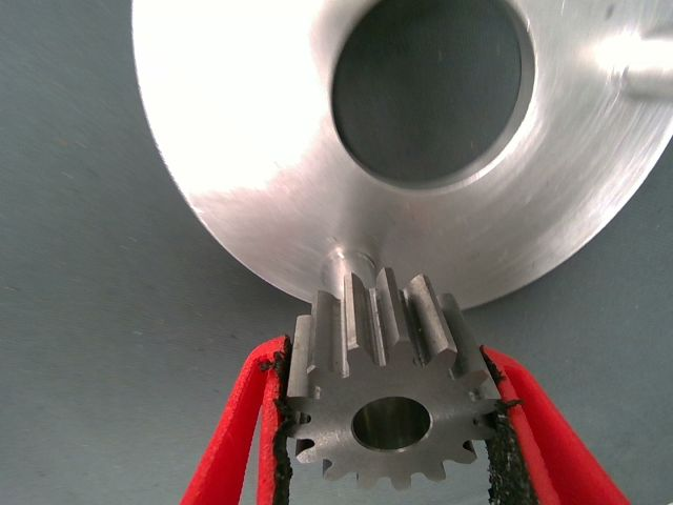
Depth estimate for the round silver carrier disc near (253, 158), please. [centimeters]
10.1 cm.
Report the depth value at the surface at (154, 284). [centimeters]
12.5 cm.
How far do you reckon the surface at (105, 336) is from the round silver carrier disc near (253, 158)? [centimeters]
8.1 cm.
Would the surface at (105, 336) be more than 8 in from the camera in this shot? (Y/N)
N.
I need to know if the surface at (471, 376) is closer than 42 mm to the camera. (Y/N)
N.
